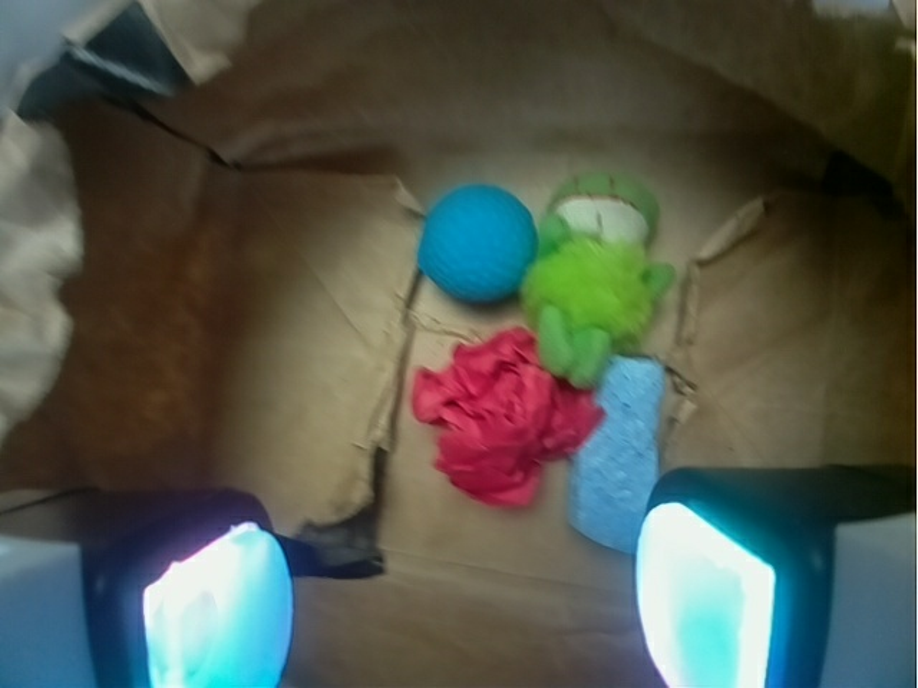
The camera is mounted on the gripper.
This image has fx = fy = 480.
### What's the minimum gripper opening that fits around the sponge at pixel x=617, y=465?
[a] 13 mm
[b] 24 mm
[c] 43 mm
b

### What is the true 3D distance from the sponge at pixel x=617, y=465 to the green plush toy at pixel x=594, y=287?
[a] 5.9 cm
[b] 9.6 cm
a

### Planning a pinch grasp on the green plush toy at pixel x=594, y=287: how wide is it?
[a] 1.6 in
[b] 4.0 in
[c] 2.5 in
a

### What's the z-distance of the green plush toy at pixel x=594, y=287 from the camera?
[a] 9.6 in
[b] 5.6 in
b

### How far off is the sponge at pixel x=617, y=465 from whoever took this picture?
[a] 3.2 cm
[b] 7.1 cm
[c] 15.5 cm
c

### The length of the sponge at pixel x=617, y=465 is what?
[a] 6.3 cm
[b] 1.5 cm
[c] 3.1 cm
a

